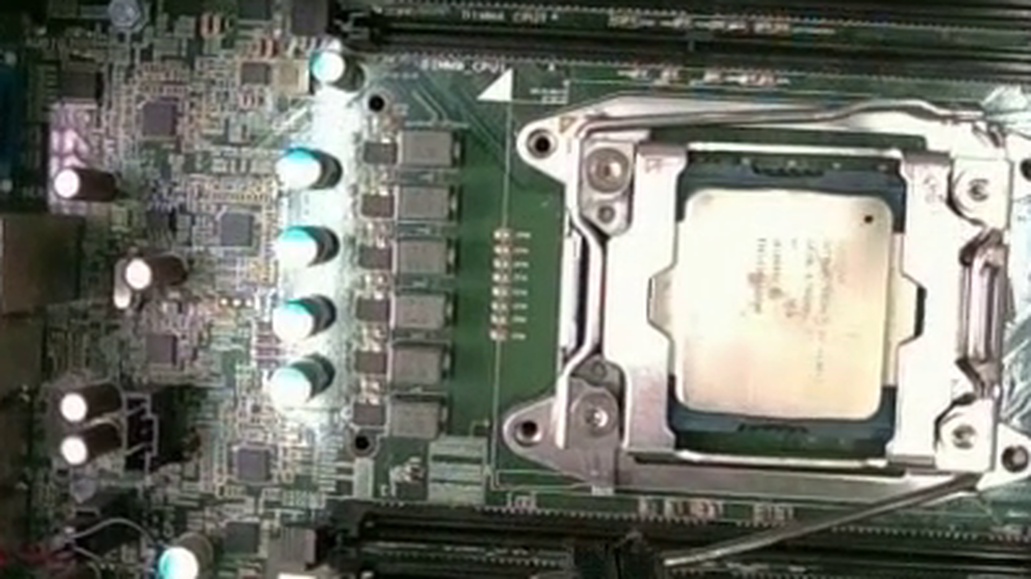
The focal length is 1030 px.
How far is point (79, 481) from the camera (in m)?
0.203
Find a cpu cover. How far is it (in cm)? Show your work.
Position in the image: (606, 333)
Edge pixels: (563, 287), (1012, 308)
Size in the image = sqrt((1012 - 563)^2 + (308 - 287)^2) = 449 px
Actual size: about 8.4 cm
Distance = focal length * actual size / size in the image = 1030 * 8.4 / 449 = 19.3 cm
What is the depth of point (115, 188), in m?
0.201
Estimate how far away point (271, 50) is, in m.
0.199
